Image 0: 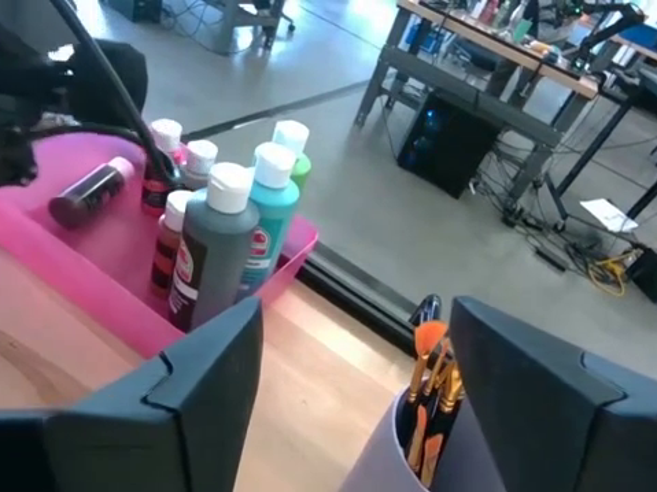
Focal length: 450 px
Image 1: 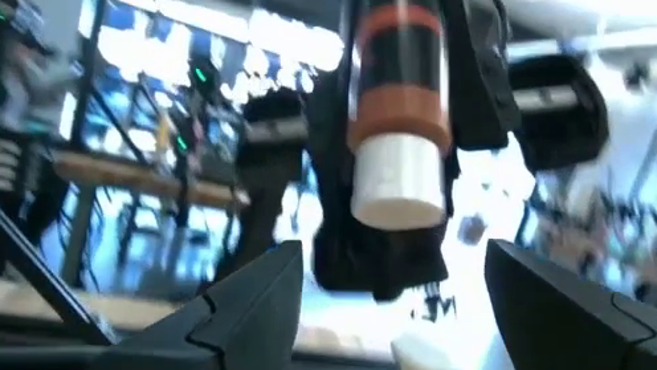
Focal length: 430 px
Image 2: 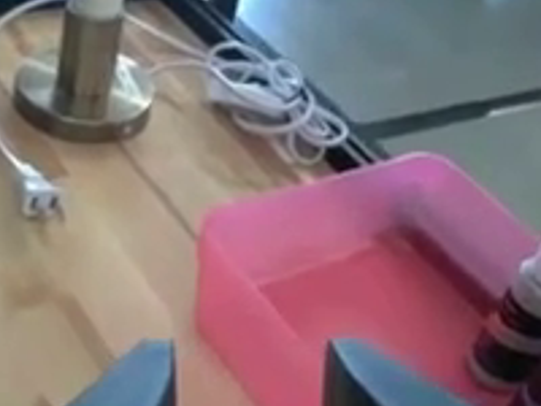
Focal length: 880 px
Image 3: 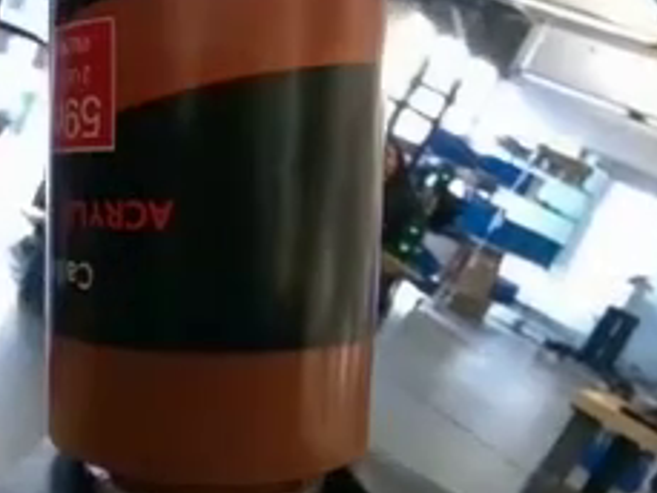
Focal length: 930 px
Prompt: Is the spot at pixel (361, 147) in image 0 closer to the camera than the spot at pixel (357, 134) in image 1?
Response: no

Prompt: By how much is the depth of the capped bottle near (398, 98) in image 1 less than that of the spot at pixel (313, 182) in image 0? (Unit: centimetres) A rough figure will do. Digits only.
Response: 220

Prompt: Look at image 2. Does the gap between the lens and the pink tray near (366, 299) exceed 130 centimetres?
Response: no

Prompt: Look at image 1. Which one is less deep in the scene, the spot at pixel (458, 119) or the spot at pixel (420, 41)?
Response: spot at pixel (420, 41)

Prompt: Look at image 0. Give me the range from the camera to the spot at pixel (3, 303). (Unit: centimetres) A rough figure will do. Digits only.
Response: 34

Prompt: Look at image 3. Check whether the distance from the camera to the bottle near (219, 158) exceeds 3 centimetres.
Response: yes

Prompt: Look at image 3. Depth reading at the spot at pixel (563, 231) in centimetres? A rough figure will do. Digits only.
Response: 567

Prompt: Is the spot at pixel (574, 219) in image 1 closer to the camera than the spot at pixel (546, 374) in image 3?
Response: yes

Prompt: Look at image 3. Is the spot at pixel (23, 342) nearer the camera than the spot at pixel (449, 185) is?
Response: yes

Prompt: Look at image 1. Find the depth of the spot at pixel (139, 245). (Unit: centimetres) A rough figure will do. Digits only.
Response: 274

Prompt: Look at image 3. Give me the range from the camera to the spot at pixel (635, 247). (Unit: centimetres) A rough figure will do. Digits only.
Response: 551

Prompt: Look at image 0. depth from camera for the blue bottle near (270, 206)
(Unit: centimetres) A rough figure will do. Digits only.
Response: 33

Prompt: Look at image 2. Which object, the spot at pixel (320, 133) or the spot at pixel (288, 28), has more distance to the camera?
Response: spot at pixel (288, 28)

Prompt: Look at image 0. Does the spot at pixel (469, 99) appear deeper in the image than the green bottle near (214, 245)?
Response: yes

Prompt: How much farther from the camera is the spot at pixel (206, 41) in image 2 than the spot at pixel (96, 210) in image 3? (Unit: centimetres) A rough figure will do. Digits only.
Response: 65

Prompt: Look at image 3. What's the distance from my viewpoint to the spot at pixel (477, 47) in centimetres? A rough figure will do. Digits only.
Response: 567

